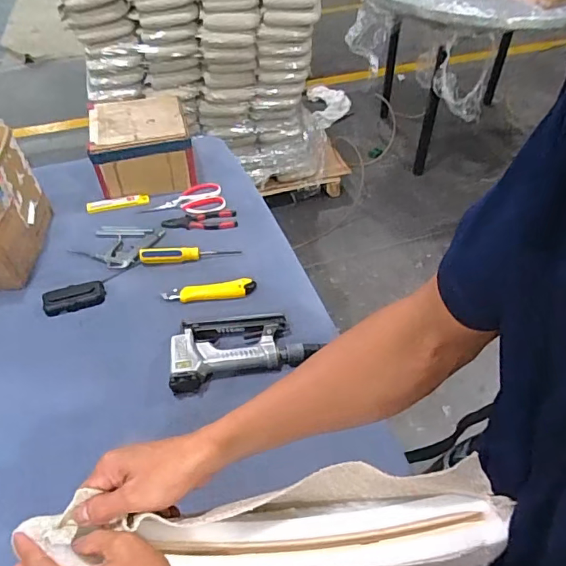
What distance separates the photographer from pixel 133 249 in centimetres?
94.5

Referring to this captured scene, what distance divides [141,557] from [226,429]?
11.6cm

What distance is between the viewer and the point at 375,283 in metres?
2.012

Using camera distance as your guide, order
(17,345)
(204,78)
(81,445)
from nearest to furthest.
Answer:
(81,445) → (17,345) → (204,78)

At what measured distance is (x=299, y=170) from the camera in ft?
7.277

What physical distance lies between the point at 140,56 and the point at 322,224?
1011 mm

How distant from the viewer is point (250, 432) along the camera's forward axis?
0.401 metres

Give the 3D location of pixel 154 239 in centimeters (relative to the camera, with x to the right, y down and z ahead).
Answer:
(-26.6, -8.9, 98.5)

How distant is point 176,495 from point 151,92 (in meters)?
1.780

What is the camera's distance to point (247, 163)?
6.972ft

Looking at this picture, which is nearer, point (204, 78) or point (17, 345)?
point (17, 345)

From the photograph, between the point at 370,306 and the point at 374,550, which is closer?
the point at 374,550

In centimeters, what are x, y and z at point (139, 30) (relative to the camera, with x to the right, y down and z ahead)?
(-50.4, -87.7, 171.3)

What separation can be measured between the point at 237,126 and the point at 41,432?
156.7 centimetres

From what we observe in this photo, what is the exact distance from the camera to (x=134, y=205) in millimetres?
1064

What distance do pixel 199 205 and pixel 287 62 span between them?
1.026 metres

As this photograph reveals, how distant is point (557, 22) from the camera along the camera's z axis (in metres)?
1.783

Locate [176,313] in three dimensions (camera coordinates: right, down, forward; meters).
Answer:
(-0.194, 0.056, 0.851)

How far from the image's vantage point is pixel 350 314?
1.918 metres

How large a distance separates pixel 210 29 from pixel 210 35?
0.059ft

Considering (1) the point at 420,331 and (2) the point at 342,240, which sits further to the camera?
(2) the point at 342,240

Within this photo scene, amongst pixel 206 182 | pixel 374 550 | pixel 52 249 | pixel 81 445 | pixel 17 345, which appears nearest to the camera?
pixel 374 550

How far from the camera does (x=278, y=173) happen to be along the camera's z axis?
7.190 feet
